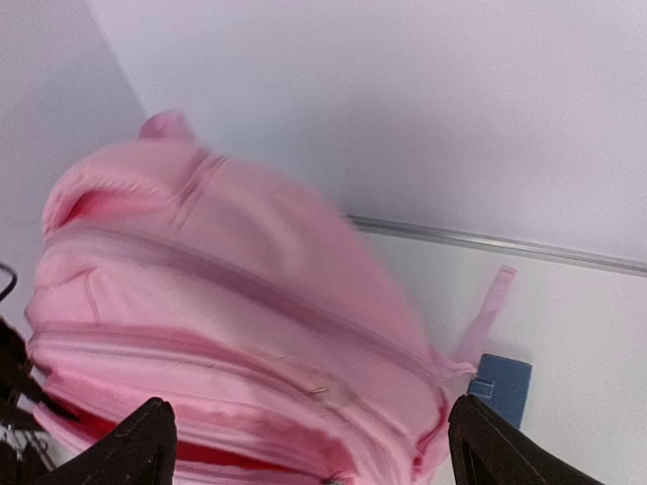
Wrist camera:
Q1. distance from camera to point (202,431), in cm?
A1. 15.4 centimetres.

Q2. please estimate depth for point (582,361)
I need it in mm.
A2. 374 millimetres.

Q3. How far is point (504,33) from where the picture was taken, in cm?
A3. 32.6 centimetres.

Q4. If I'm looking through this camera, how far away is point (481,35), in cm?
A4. 34.3 centimetres.

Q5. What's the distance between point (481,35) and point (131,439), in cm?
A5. 47.8 centimetres.

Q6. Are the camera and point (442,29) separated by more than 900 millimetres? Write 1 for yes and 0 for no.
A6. 0

